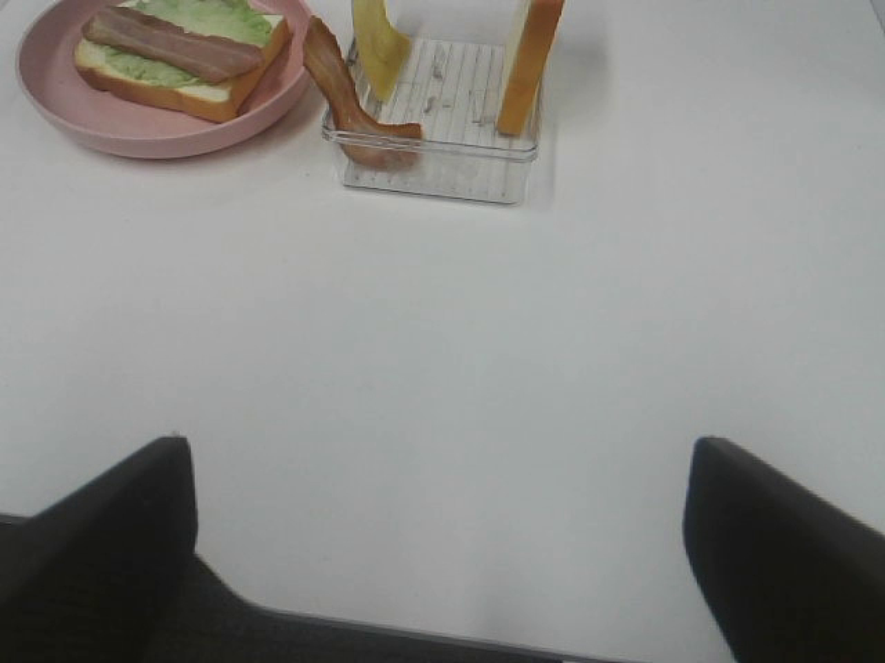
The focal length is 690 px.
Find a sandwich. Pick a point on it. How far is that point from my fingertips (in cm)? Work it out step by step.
Where the fingertips would meet: pixel (444, 486), depth ≈ 12.0 cm
Sandwich: pixel (181, 58), depth ≈ 46.8 cm
Ahead = object depth − fingertip depth = 46.8 − 12.0 = 34.8 cm
Right of the fingertips ≈ -17.5 cm
Down from the fingertips ≈ -19.8 cm
Straight-line distance = √(ahead² + right² + down²) = √(34.8² + (-17.5)² + (-19.8)²) = 43.7 cm
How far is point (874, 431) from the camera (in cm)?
35.6
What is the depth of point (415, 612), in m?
0.300
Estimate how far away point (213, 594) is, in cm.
30.2
